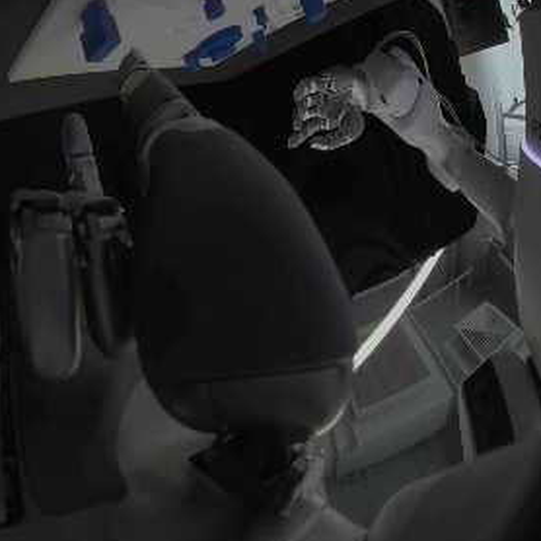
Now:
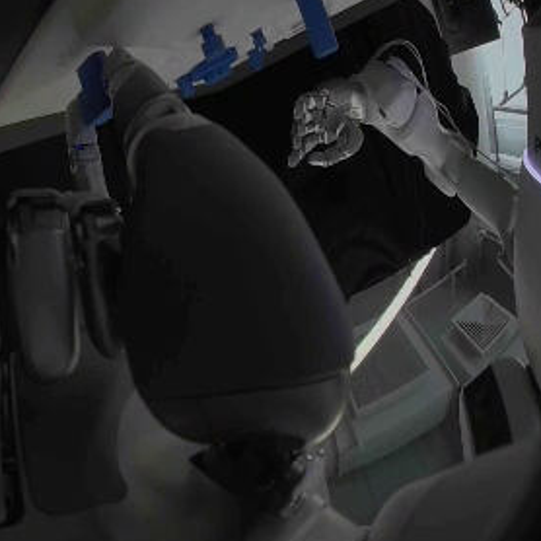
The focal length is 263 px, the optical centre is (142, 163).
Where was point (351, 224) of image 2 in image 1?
[355, 221]
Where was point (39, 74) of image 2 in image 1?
[61, 28]
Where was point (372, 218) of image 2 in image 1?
[377, 217]
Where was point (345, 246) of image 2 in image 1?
[349, 242]
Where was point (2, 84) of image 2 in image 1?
[28, 36]
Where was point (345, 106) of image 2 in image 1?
[346, 92]
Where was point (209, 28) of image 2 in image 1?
out of view
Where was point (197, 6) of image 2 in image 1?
out of view
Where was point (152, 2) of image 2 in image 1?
out of view
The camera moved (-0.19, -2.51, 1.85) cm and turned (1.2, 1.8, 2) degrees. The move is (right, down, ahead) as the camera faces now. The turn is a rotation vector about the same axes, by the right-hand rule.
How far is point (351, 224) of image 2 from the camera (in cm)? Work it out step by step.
In image 1: (355, 221)
Lens distortion: too large to triangulate
Depth: about 101.6 cm
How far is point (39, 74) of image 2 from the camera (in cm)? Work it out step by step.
In image 1: (61, 28)
Lens distortion: too large to triangulate
Depth: about 14.0 cm
